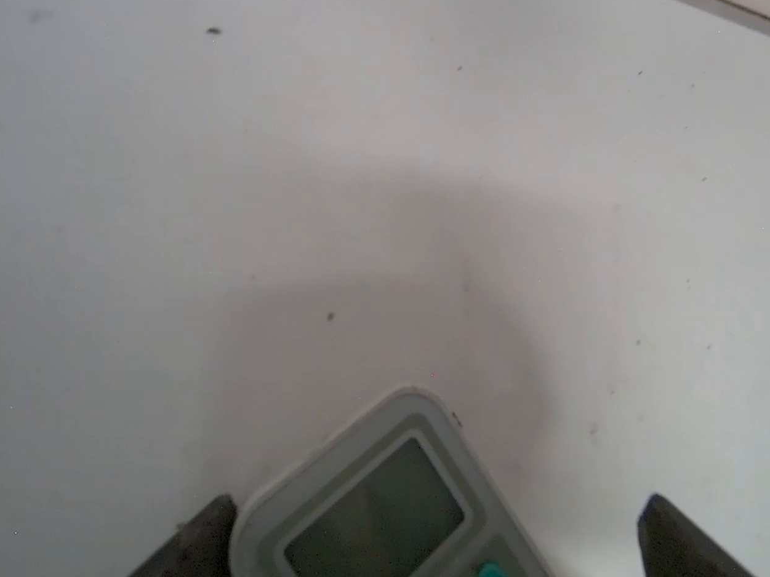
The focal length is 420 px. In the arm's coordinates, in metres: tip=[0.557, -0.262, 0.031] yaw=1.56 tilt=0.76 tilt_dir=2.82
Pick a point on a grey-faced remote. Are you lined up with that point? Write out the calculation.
Grey-faced remote: pixel (386, 525)
Spot straight below the gripper: (433, 517)
Gap right in the image ≈ -0.010 m
Gap up in the image ≈ 0.000 m
Image right, in the arm's axes = (cos(yaw), sin(yaw)) = (cos(1.56), sin(1.56)) = (0.011, 1.000)
Image up, in the arm's axes = (-sin(yaw), cos(yaw)) = (-1.000, 0.011)
Move = gap right * image right + gap up * image up = -0.010 * (0.011, 1.000) + 0.000 * (-1.000, 0.011) = (0.000, -0.010) m
New position = tip + move = (0.557, -0.262) + (0.000, -0.010) = (0.557, -0.272) m
Length of the move = sqrt(0.000^2 + (-0.010)^2) = 0.010 m
Lined up (within 0.02 m)? 0.010 < 0.02, so yes
